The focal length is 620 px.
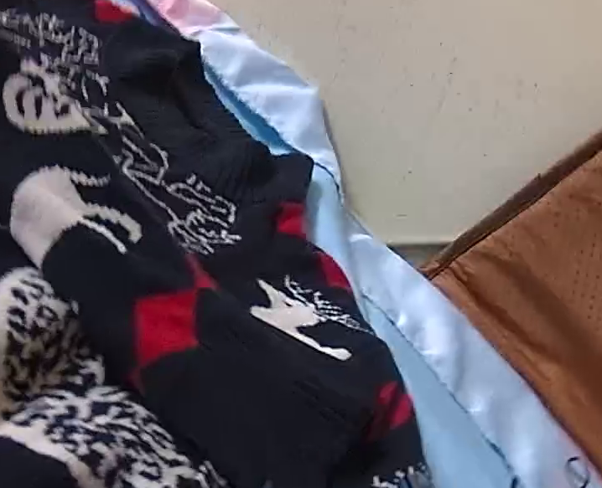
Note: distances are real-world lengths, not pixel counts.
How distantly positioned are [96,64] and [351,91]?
0.495ft

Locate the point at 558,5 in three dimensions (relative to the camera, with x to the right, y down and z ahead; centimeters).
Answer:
(13.5, -13.5, 30.0)

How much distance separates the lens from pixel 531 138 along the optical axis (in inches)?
12.52

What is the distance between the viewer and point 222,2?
40.6 centimetres

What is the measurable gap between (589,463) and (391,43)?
0.265m

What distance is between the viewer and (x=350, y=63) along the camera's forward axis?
367mm

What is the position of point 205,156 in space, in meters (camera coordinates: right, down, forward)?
(-0.046, -0.044, 0.300)

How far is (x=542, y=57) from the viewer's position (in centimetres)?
31.0

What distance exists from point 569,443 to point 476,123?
184 millimetres

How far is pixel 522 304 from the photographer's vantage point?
314 mm

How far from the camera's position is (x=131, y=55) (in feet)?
1.052

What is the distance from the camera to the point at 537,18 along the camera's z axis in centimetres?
30.8

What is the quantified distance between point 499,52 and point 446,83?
0.036m

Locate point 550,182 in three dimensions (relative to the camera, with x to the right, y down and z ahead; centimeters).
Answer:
(12.8, -3.5, 30.3)

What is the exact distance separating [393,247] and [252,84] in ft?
0.461

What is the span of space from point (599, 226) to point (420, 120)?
0.389 ft

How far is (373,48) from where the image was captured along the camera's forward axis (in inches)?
14.09

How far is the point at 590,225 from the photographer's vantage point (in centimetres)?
28.9
